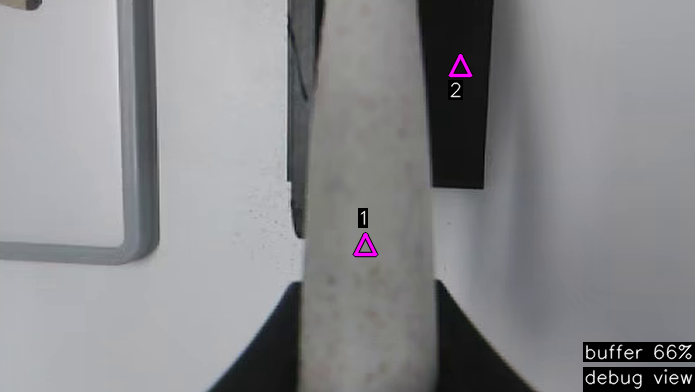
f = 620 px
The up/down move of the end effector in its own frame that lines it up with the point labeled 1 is 1.3 in up.
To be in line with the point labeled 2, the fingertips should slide 1.5 in to the right.
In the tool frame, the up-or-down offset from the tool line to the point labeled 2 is 0.9 in up.
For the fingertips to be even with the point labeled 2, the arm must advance 5.3 in.
